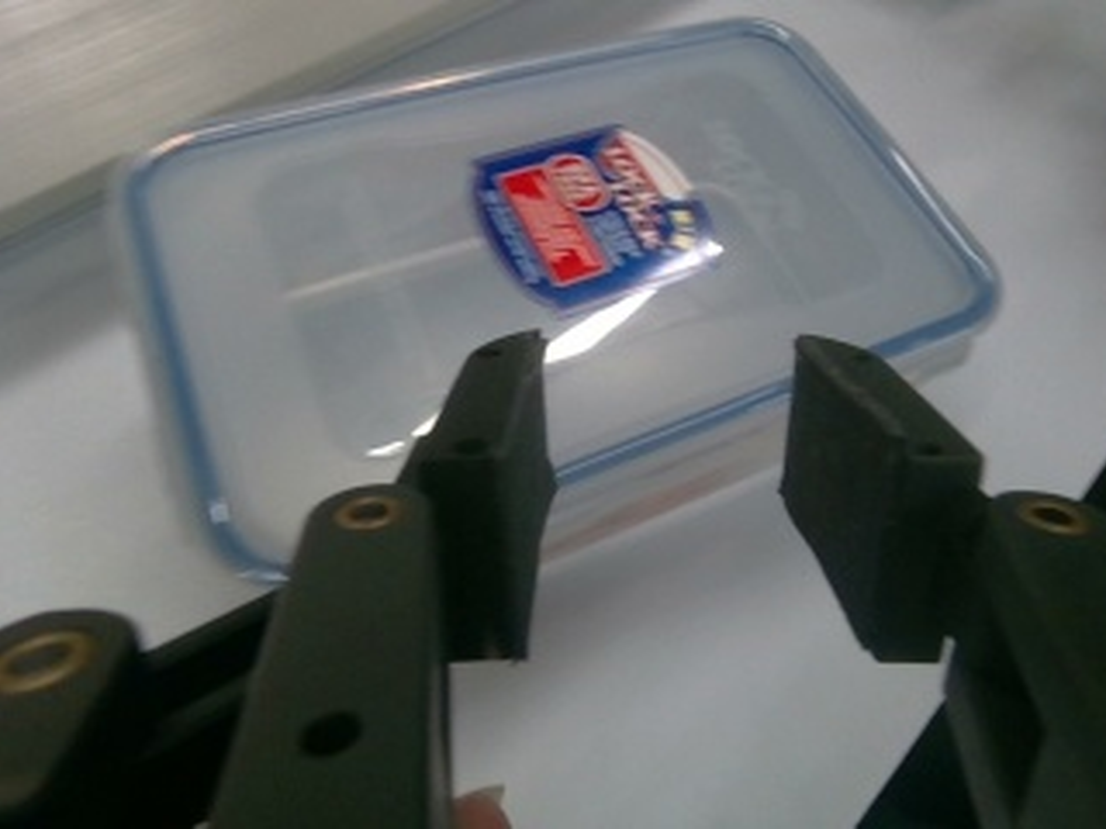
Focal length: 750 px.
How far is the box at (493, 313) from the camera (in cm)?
18.1
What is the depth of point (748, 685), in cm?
20.3
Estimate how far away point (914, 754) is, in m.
0.206
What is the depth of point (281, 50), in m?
0.272
